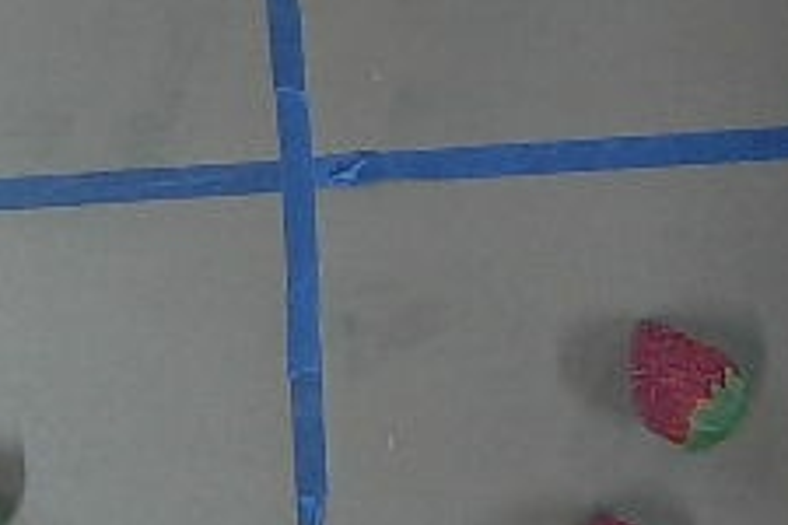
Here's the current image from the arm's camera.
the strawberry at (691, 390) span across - 3.5 centimetres
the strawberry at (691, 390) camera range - 47.2 centimetres
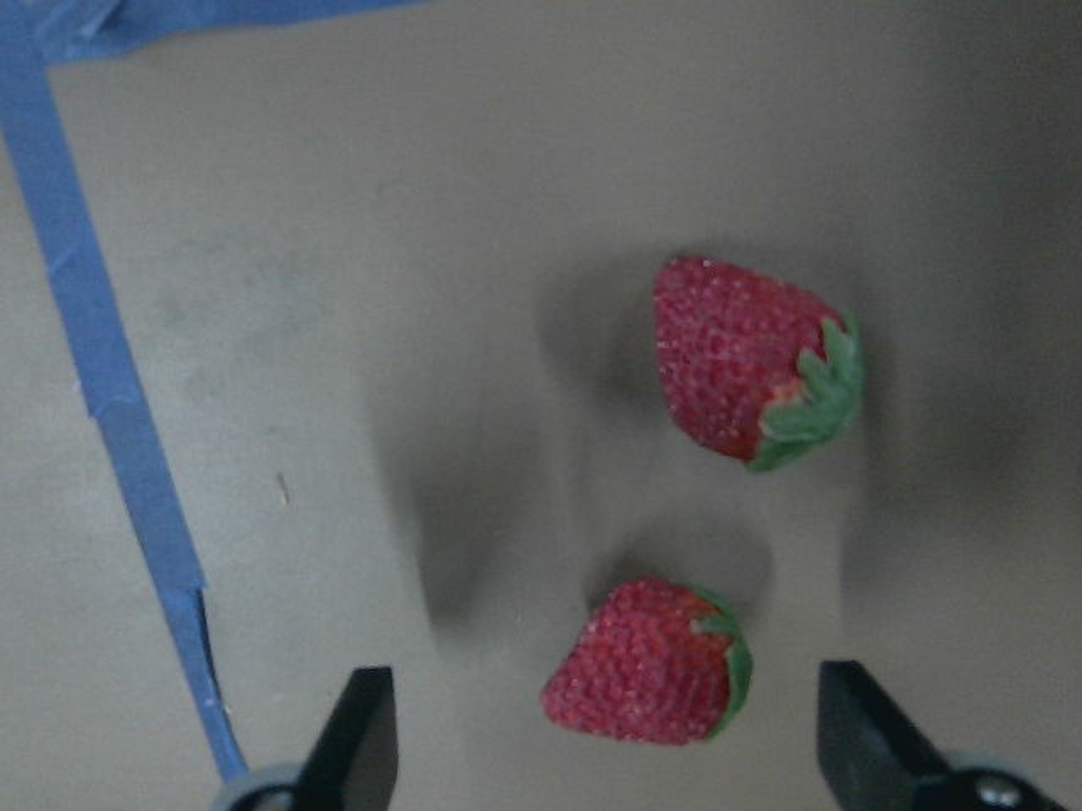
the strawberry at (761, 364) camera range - 12.0 centimetres
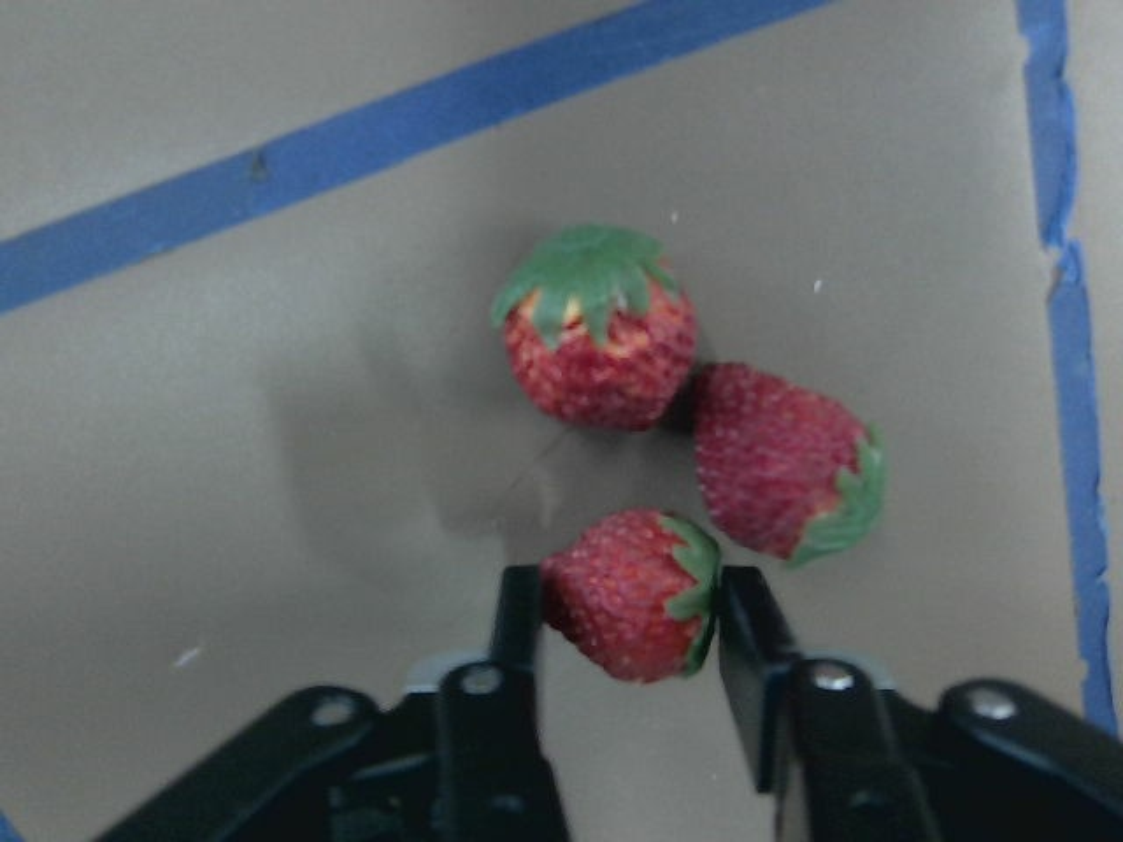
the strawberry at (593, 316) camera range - 12.2 centimetres
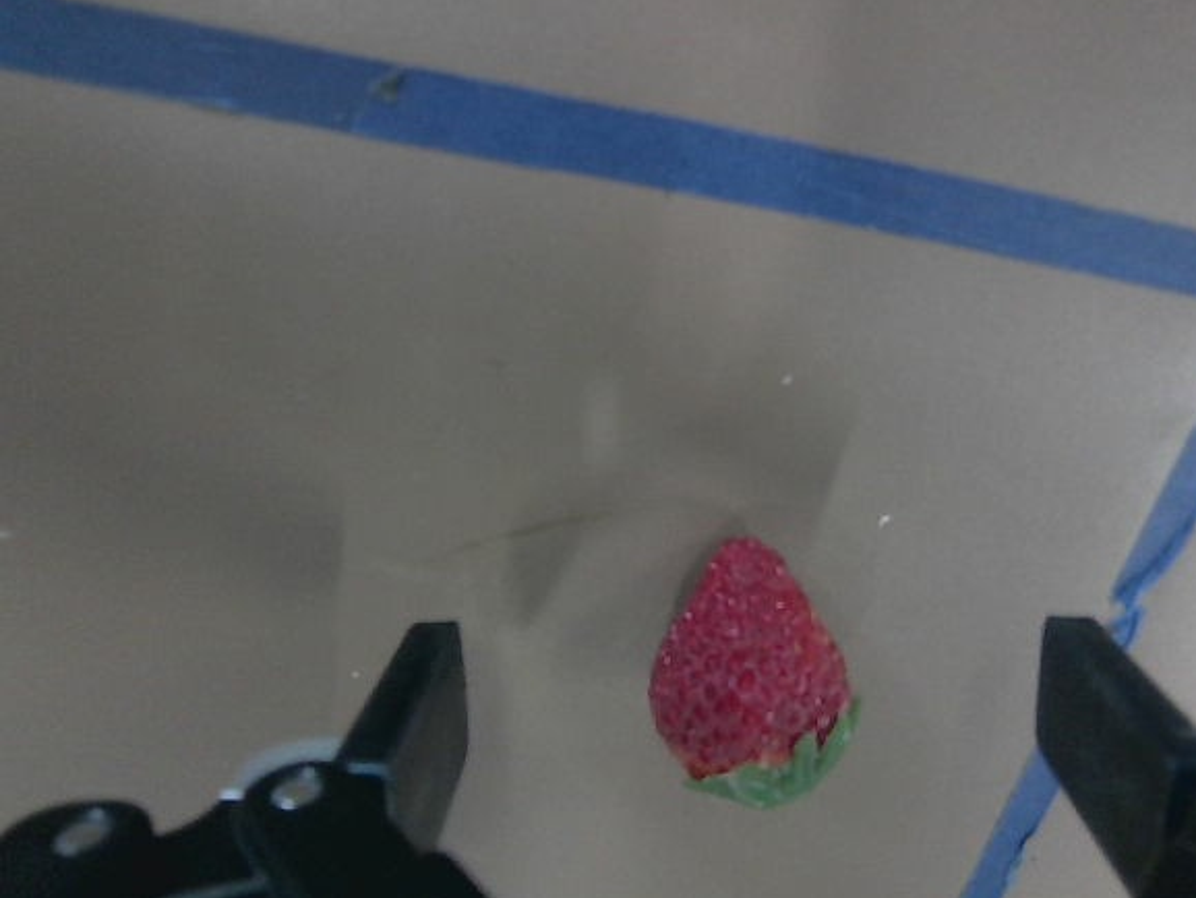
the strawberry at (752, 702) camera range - 14.3 centimetres
